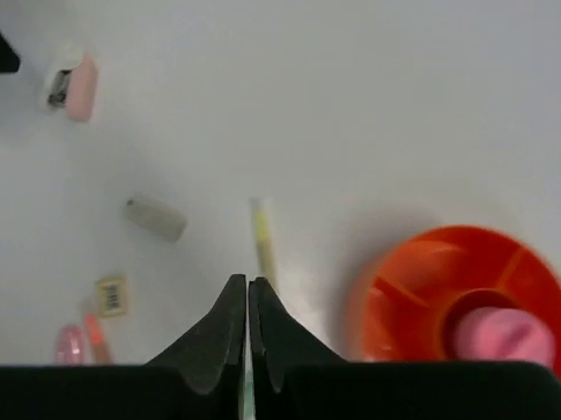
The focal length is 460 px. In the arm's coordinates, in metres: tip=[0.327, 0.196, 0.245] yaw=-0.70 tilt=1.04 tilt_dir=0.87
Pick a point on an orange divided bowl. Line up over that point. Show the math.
Orange divided bowl: pixel (411, 299)
Going straight down, the gripper lands at: (250, 300)
Gap right in the image: about 0.113 m
Gap up in the image: about -0.001 m
Image right, in the arm's axes = (cos(yaw), sin(yaw)) = (cos(-0.70), sin(-0.70)) = (0.765, -0.644)
Image up, in the arm's axes = (-sin(yaw), cos(yaw)) = (0.644, 0.765)
Move = gap right * image right + gap up * image up = 0.113 * (0.765, -0.644) + (-0.001) * (0.644, 0.765) = (0.086, -0.074) m
New position = tip + move = (0.327, 0.196) + (0.086, -0.074) = (0.413, 0.122) m
Length of the move = sqrt(0.086^2 + (-0.074)^2) = 0.113 m
Already lined up (within 0.02 m)? 0.113 >= 0.02, so no
